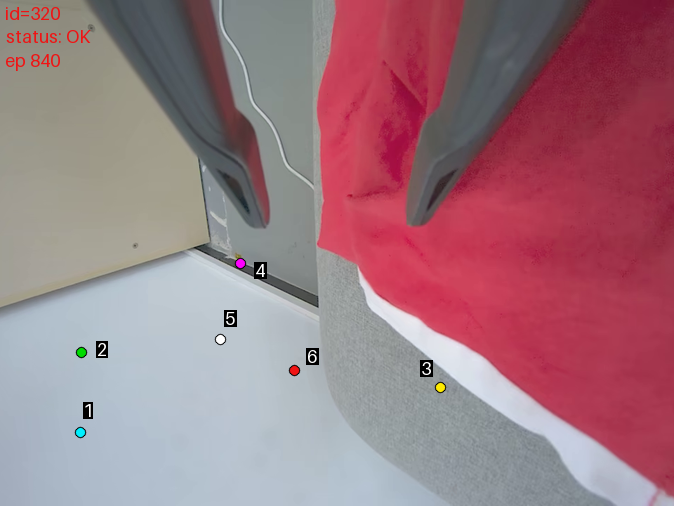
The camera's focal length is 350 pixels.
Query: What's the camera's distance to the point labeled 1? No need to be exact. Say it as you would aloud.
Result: Four hundred sixty-six millimetres.
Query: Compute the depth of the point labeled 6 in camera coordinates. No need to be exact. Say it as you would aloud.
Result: Five hundred ninety millimetres.
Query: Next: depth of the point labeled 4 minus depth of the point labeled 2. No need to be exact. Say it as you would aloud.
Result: Three hundred fourteen millimetres.
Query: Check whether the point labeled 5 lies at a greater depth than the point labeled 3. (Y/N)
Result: Y.
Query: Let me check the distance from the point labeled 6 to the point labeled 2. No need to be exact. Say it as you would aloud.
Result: Three hundred seventy-four millimetres.
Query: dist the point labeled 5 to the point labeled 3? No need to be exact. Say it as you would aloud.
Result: Five hundred fifteen millimetres.
